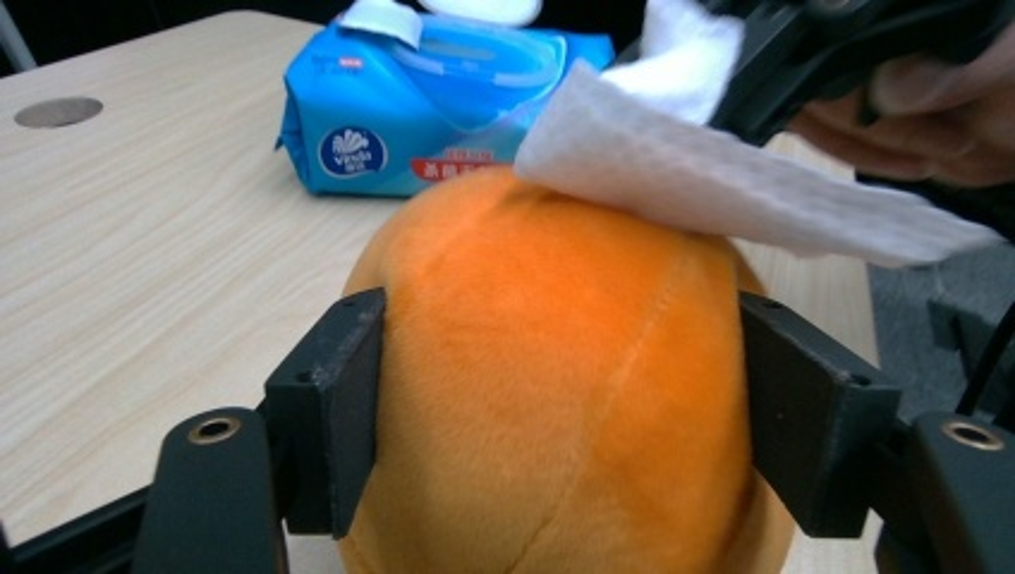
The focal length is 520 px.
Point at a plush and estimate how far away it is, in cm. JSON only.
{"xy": [566, 436], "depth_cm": 7.4}
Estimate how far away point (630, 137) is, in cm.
8.7
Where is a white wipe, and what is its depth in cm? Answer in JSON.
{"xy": [621, 149], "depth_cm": 8.9}
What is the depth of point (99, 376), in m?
0.20
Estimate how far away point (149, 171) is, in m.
0.30
